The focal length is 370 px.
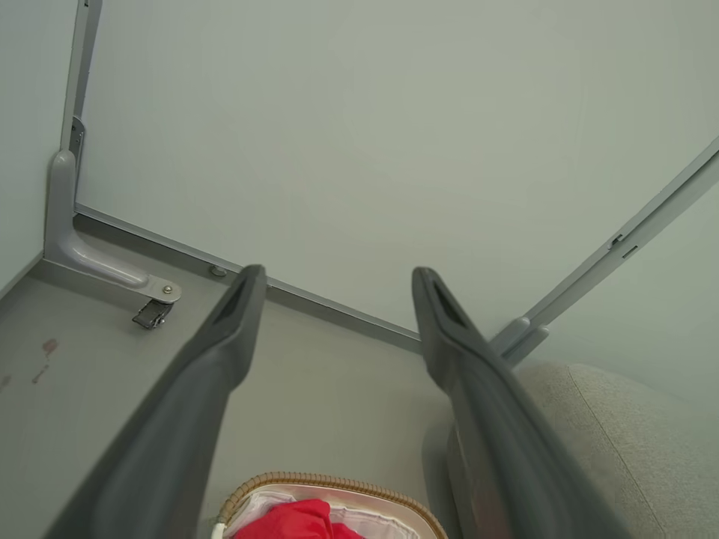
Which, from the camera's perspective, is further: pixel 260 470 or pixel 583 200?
pixel 583 200

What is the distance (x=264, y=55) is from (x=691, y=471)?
0.79 metres

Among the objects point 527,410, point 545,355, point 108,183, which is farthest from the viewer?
point 545,355

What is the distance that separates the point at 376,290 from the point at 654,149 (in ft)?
1.84

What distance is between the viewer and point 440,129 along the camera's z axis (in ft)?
1.94

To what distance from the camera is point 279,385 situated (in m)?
0.67

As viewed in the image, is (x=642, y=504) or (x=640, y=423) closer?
(x=642, y=504)

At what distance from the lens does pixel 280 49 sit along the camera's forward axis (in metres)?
0.49

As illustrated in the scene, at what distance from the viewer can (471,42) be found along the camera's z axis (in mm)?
512

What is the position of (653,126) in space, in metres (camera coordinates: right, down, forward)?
(0.494, -0.240, 0.624)

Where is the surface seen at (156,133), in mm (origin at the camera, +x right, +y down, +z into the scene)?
(-320, -217, 541)

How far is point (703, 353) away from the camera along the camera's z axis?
1036 mm

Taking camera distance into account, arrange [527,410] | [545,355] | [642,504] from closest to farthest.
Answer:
[527,410] → [642,504] → [545,355]

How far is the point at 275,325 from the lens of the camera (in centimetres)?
76.9

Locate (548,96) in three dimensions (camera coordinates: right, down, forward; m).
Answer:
(0.295, -0.271, 0.573)

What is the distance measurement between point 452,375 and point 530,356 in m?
1.01

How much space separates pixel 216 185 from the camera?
23.88 inches

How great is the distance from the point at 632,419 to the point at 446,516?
1.137 ft

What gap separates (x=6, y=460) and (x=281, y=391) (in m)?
0.39

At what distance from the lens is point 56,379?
0.47 meters

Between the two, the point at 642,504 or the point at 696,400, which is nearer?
the point at 642,504

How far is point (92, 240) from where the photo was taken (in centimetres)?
65.2

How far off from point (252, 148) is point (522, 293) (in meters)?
0.65
